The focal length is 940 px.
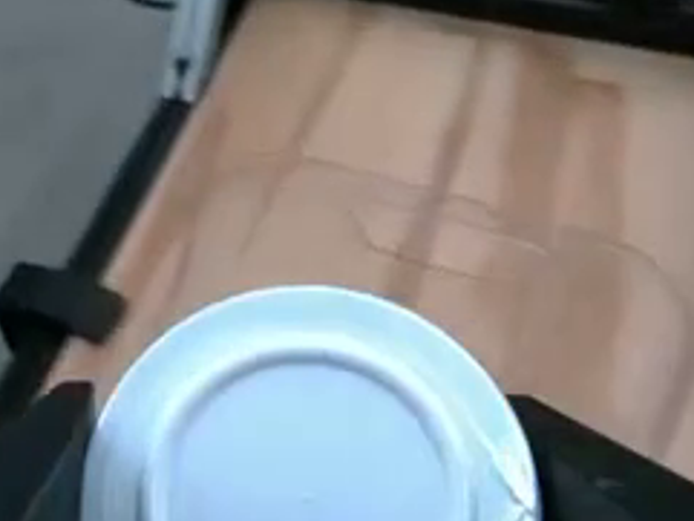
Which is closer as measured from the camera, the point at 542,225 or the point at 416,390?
the point at 416,390

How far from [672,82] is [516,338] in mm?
190

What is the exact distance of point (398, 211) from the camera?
18.26 inches

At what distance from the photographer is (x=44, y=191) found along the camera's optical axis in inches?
58.81

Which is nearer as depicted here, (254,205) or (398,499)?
(398,499)

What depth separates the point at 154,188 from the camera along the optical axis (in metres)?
0.466

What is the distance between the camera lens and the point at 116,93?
1.634m

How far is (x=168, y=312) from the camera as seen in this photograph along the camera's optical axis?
42.2 cm

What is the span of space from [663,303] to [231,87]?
243 mm

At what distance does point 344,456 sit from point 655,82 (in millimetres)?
477

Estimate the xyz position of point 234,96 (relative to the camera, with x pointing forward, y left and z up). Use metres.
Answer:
(0.507, 0.062, 0.089)

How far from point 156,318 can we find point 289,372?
33.5 cm

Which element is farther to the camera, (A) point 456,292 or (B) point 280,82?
(B) point 280,82

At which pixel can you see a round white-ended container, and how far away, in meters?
(303,467), 0.090 meters

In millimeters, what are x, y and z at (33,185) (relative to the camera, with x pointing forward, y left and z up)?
(1504, 521, 124)

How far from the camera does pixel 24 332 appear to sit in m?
0.413

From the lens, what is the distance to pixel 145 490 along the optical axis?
0.087 meters

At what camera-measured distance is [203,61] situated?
0.504m
